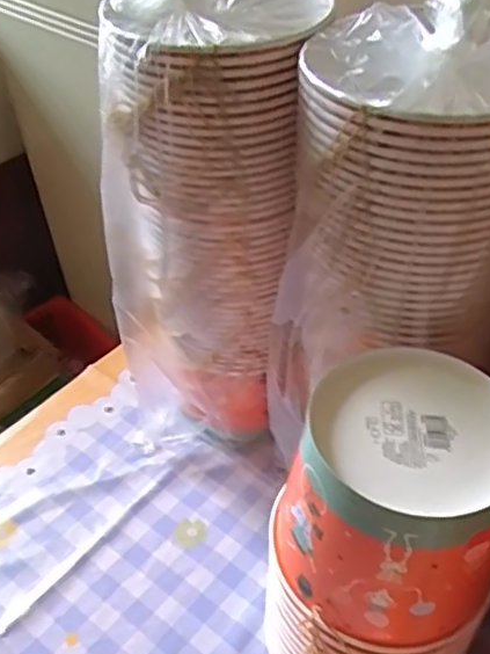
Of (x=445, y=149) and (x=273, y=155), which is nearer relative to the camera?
(x=445, y=149)

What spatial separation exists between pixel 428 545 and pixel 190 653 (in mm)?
314

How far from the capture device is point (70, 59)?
1.18 m

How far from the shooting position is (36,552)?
0.67 metres

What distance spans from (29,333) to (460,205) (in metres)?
0.91

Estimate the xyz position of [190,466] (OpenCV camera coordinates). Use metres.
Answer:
(-0.060, 0.154, 0.750)

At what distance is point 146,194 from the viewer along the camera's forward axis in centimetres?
56.1

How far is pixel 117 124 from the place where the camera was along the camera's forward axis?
20.80 inches

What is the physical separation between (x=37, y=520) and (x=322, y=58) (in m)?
0.52

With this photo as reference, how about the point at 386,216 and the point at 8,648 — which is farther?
the point at 8,648

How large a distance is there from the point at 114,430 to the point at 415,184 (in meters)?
0.50

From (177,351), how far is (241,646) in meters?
0.28

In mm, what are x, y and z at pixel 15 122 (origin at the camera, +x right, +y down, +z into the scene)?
(-414, -369, 1264)

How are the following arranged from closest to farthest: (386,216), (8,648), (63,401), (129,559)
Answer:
(386,216)
(8,648)
(129,559)
(63,401)

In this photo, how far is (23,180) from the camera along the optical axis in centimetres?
127.8

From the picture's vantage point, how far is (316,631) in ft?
1.50

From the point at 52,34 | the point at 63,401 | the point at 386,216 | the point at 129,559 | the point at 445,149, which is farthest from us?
the point at 52,34

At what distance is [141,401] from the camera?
31.81 inches

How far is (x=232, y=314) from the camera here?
623 millimetres

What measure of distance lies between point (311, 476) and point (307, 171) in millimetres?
206

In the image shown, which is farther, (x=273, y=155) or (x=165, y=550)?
(x=165, y=550)

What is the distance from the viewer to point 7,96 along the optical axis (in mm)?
1212

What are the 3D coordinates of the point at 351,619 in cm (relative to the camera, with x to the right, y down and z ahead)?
(6.9, 18.9, 43.5)
